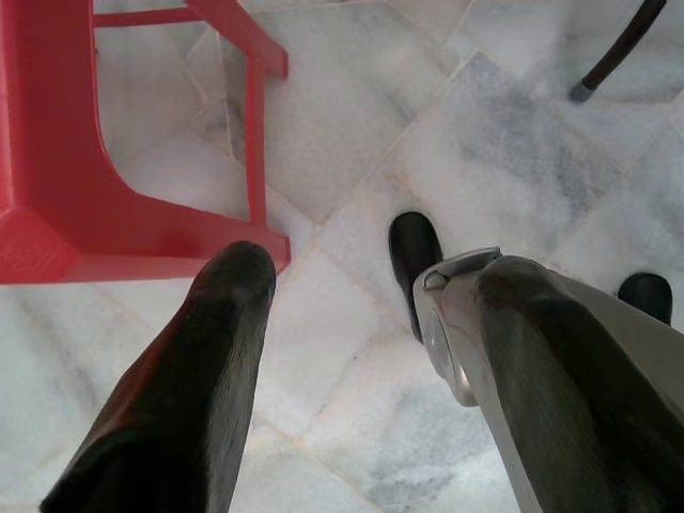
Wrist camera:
1. How far does pixel 98,372 lie from the point of view of this shot? Round it.
67 centimetres
2. From the camera, how far is pixel 434,121? Round it.
61 centimetres
3. Depth-wise, which is further back, pixel 83,406 or pixel 6,36?
pixel 83,406
4. Distance of pixel 405,308 from the lens? Round it.
63 centimetres
5. How much distance separates the camera from pixel 17,65? Round it.
21 centimetres
6. Estimate the distance between the camera and pixel 446,146. Round it.
61 centimetres
7. Checking: how far is pixel 405,308 from pixel 17,65? Round it.
52 centimetres
